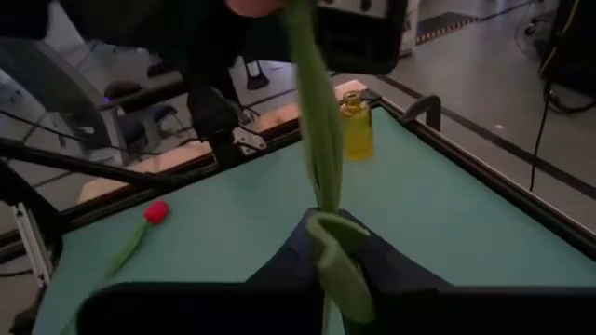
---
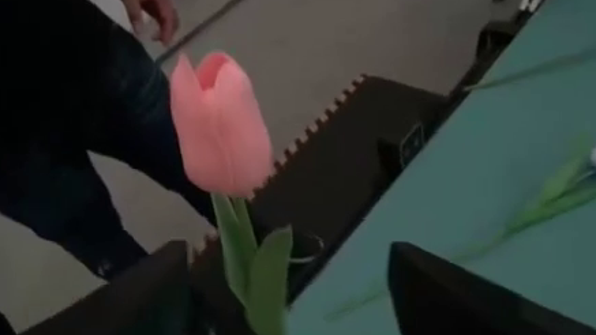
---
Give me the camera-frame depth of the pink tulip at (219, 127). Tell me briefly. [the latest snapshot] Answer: It's roughly 5.3 inches from the lens.
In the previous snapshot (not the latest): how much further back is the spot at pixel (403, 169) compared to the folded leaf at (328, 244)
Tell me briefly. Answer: 18.2 inches, approximately.
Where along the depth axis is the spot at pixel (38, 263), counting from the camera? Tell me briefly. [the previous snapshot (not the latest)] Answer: 20.5 inches from the camera.
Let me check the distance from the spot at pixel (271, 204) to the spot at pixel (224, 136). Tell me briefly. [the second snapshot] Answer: 56.8 inches
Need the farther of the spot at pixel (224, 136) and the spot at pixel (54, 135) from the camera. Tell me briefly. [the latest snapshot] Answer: Probably the spot at pixel (54, 135).
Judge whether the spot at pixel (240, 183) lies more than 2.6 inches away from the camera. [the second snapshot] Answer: Yes
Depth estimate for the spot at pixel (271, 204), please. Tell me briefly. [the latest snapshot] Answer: Somewhere near 61.8 inches.
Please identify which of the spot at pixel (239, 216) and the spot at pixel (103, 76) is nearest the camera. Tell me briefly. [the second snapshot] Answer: The spot at pixel (239, 216) is nearer.
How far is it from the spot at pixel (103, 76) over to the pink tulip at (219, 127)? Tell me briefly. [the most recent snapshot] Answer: My estimate is 27.0 inches.
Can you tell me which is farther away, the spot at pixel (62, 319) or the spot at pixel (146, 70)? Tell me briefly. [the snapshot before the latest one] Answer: The farther one is the spot at pixel (146, 70).
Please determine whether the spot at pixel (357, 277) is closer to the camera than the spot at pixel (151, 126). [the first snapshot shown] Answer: Yes
